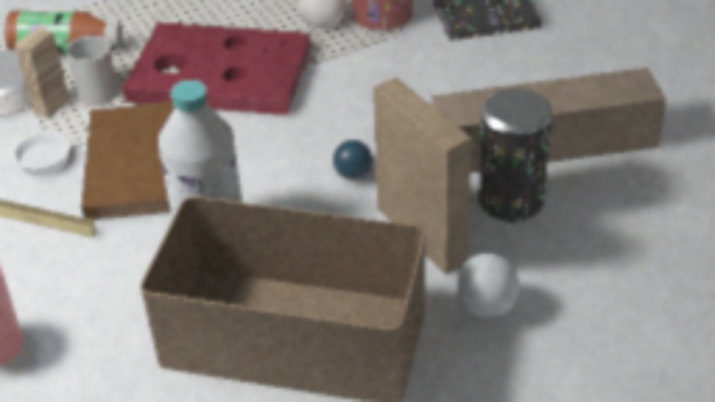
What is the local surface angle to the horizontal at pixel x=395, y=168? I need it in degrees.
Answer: 90
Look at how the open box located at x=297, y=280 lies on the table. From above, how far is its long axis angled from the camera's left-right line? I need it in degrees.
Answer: 13
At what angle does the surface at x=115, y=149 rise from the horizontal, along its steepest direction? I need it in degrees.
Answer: 0
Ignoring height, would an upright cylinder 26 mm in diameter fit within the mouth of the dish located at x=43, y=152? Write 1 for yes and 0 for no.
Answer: 1
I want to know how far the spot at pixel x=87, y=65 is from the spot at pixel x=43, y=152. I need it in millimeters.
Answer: 106
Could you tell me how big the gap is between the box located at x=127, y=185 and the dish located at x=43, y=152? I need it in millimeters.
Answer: 19
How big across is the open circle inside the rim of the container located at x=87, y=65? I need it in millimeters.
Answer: 45
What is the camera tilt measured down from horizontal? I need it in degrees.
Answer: 43
